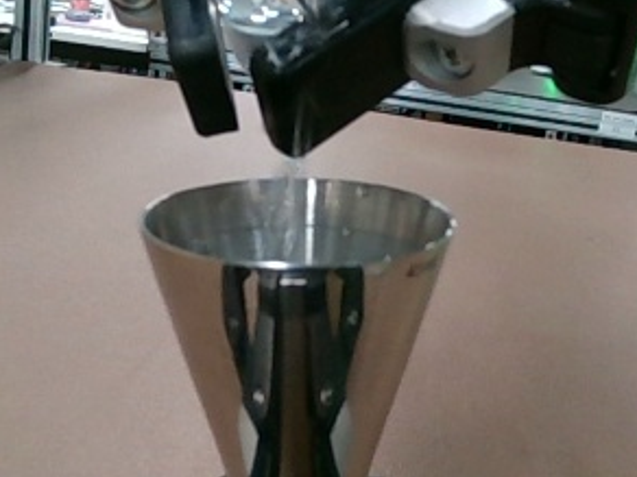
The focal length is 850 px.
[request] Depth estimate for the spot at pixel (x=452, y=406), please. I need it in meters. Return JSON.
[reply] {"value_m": 0.389}
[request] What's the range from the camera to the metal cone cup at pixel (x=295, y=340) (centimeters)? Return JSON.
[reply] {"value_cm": 10.9}
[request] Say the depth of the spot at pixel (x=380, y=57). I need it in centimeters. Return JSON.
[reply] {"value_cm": 17.6}
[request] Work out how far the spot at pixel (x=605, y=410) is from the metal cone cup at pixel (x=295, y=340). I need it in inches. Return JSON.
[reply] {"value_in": 13.1}
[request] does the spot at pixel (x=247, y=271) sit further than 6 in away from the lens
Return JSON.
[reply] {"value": false}
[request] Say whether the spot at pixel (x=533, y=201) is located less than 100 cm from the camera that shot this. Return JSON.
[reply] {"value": true}
